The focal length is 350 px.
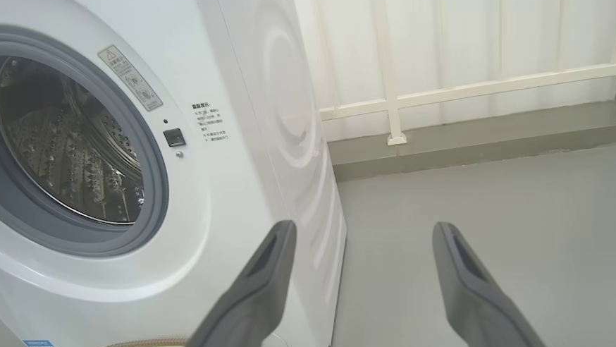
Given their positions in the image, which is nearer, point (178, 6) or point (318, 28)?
point (178, 6)

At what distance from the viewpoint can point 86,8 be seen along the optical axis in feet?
1.312

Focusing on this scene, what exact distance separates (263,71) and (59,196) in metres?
0.448

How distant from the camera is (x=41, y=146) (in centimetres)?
68.0

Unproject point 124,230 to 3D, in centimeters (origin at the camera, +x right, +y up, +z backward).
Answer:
(-28.2, -8.9, -56.9)

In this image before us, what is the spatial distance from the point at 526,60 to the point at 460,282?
136.5 cm

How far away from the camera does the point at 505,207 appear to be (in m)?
0.899

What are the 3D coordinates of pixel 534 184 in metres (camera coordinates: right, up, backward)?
(0.668, -0.029, -0.956)

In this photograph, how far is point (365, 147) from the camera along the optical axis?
135.3 centimetres

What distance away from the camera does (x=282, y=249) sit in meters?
0.094

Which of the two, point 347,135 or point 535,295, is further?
point 347,135

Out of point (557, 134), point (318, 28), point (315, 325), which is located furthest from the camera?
point (318, 28)

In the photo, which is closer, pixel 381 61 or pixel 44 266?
pixel 44 266

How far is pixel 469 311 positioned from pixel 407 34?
1308mm

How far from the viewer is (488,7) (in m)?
1.133

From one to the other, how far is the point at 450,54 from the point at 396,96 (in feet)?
0.785

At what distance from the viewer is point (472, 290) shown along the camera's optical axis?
74 mm

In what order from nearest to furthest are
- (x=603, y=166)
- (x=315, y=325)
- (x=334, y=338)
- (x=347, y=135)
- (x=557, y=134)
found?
1. (x=315, y=325)
2. (x=334, y=338)
3. (x=603, y=166)
4. (x=557, y=134)
5. (x=347, y=135)

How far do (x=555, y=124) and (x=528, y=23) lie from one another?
35.3 centimetres

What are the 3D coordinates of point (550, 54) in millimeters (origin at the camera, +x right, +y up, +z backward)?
(833, 415, -1131)

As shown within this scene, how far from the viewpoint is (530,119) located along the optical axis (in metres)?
1.221

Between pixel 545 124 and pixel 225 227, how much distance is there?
3.903ft

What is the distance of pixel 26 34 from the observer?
0.441 meters
